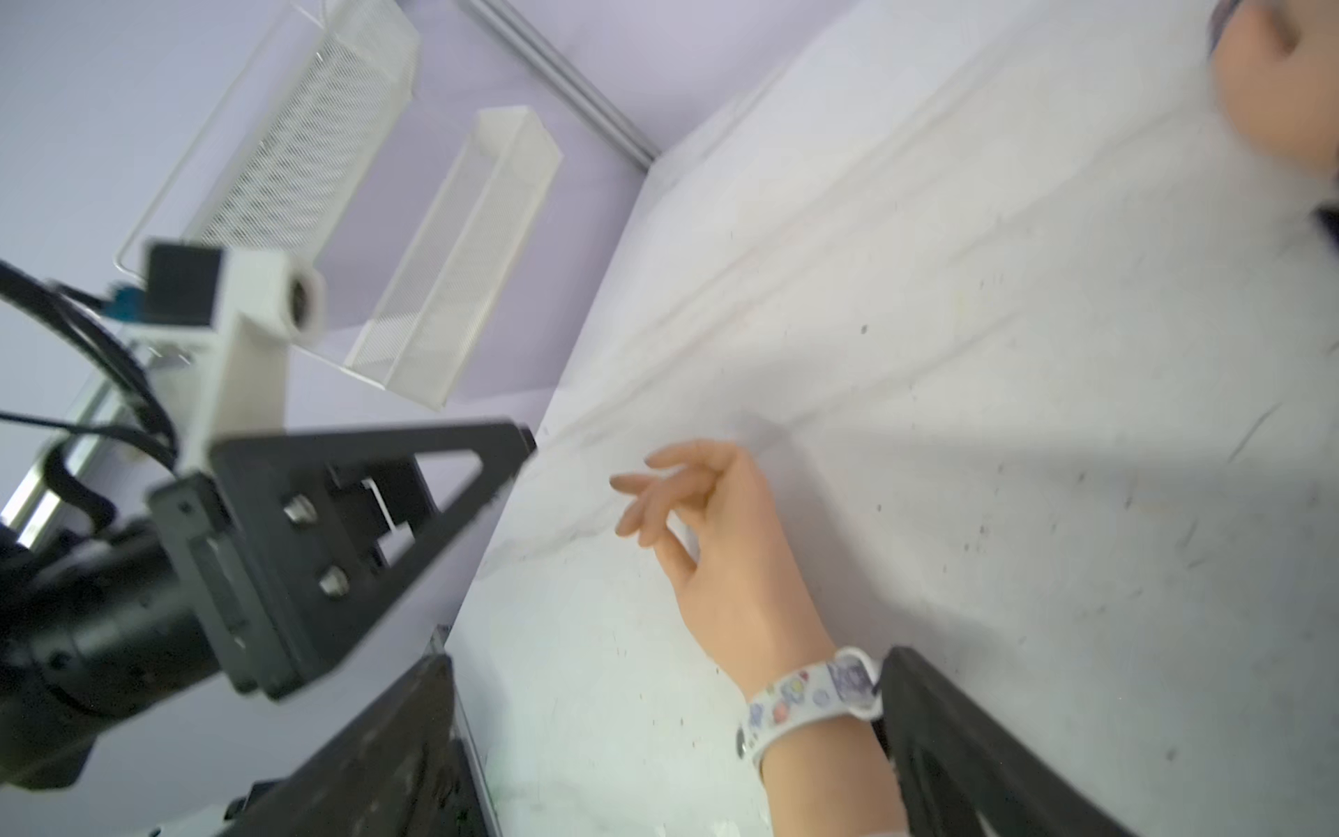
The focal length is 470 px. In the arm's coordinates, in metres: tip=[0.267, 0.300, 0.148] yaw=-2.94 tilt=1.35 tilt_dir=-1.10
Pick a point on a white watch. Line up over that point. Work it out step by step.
White watch: at (812, 688)
Where the gripper would land: (960, 766)
Error right in the picture ≈ -0.026 m
Error up in the picture ≈ 0.020 m
Picture right, in the arm's axes = (cos(yaw), sin(yaw)) = (cos(-2.94), sin(-2.94)) = (-0.980, -0.200)
Picture up, in the arm's axes = (-sin(yaw), cos(yaw)) = (0.200, -0.980)
Move = error right * picture right + error up * picture up = -0.026 * (-0.980, -0.200) + 0.020 * (0.200, -0.980) = (0.029, -0.014) m
Goal = tip + move = (0.267, 0.300) + (0.029, -0.014) = (0.296, 0.286) m
Distance to move = sqrt(0.029^2 + (-0.014)^2) = 0.032 m
Lined up before the move (within 0.02 m)? 0.032 >= 0.02, so no
